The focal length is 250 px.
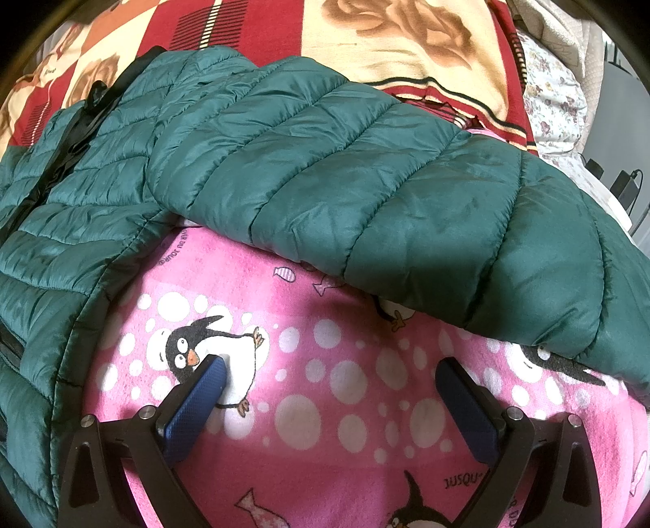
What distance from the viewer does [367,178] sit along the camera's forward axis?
0.103 m

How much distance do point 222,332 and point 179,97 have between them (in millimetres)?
234

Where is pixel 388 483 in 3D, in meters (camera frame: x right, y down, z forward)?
(0.025, 0.078, 0.075)

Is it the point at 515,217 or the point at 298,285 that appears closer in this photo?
the point at 515,217

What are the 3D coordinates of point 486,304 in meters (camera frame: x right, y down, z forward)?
(0.057, 0.006, 0.077)

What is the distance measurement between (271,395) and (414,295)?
0.069 m

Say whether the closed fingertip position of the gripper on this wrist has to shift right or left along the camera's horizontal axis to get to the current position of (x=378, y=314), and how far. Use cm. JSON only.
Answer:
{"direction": "right", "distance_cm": 2.5}

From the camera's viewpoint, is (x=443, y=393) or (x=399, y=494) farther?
(x=443, y=393)

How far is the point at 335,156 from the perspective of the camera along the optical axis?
0.380 feet

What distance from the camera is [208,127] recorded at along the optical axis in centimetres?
12.7

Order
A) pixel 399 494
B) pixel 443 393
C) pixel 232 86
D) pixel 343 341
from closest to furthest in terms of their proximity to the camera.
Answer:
pixel 399 494 < pixel 443 393 < pixel 343 341 < pixel 232 86

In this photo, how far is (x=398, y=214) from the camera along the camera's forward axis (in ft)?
0.291

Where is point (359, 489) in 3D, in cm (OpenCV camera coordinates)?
(1.2, 7.7, 7.3)

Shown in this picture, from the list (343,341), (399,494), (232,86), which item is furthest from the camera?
(232,86)

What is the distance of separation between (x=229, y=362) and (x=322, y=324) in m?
0.047

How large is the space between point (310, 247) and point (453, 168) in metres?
0.083

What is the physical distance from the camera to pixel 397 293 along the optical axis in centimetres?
9.3

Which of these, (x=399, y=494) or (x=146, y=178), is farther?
(x=146, y=178)

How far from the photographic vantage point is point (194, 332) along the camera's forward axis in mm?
106

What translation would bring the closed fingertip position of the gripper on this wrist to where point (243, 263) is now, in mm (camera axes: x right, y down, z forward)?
(-49, -50, 9)

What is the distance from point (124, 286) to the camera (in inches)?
4.36

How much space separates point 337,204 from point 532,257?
0.078 m

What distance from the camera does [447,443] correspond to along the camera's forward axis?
3.29 inches

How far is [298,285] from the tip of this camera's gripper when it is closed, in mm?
41

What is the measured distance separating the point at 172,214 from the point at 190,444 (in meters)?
0.141

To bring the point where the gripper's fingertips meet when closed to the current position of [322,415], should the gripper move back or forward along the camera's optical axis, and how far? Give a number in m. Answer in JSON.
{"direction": "back", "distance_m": 0.038}

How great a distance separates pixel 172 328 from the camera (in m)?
0.103
